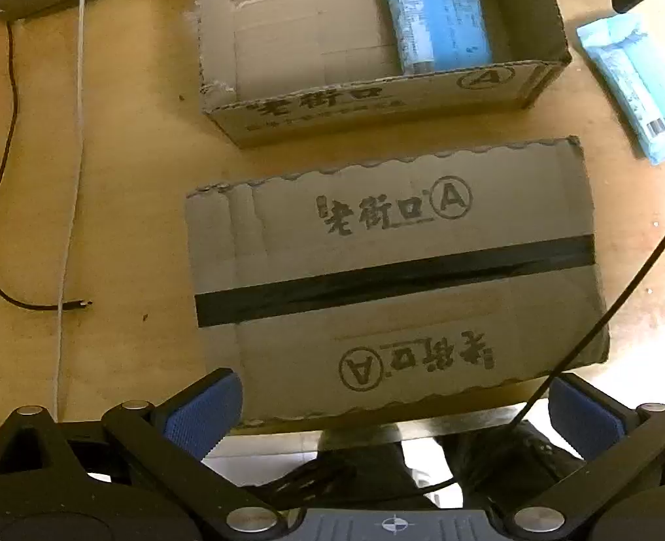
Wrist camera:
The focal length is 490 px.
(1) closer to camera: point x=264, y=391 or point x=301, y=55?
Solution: Point x=264, y=391
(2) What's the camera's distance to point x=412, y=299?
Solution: Roughly 9.8 in
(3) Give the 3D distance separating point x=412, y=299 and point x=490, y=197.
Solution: Roughly 2.7 in
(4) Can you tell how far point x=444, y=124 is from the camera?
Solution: Roughly 13.2 in
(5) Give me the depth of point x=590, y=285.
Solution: Roughly 9.5 in
